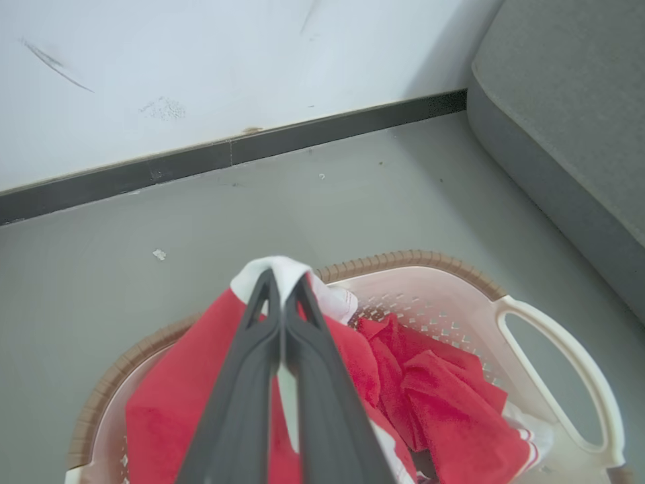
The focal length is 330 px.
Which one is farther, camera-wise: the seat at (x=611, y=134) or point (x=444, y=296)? The seat at (x=611, y=134)
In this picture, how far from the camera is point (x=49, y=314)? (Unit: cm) 32.5 centimeters
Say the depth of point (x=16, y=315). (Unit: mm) 317 millimeters
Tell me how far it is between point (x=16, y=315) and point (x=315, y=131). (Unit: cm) 45.1 centimeters
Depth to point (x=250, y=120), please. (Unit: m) 0.433 meters
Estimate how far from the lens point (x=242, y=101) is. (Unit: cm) 40.1 centimeters
